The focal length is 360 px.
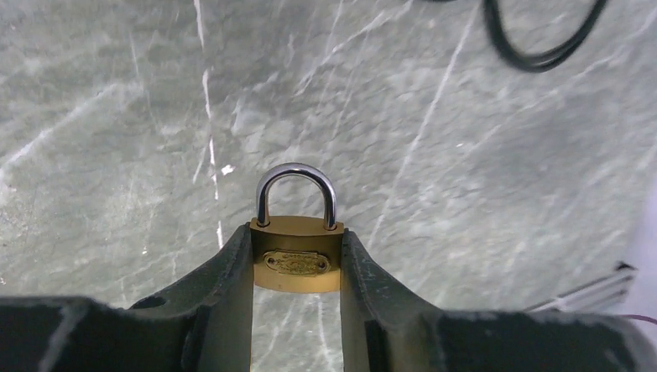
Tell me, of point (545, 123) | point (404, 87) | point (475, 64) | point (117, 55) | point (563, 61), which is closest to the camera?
point (117, 55)

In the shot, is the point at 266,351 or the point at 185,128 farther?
the point at 266,351

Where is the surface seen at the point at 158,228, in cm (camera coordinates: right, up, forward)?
(-11.0, -2.8, 23.0)

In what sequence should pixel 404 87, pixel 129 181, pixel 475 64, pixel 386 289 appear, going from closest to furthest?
pixel 386 289 → pixel 129 181 → pixel 404 87 → pixel 475 64

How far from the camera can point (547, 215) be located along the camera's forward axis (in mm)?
429

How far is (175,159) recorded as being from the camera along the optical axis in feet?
0.719

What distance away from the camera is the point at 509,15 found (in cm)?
29.3

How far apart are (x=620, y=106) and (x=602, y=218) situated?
163 mm

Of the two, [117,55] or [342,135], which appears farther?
[342,135]

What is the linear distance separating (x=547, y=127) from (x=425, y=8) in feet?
0.648

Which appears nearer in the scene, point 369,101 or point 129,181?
point 129,181

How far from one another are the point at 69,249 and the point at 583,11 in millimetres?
444

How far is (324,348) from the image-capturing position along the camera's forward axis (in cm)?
34.3

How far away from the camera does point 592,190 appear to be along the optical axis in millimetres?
455

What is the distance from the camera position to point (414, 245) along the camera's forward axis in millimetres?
346

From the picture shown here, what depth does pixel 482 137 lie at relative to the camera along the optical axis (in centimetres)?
33.2

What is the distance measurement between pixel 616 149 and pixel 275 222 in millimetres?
475

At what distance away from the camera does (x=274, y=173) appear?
0.136 metres

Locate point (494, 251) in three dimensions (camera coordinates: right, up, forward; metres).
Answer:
(0.186, -0.074, 0.409)

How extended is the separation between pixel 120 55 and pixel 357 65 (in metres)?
0.144

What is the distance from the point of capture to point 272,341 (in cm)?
31.0

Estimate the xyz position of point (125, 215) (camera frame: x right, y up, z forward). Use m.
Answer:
(-0.125, -0.018, 0.217)

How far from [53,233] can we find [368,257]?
0.195 metres
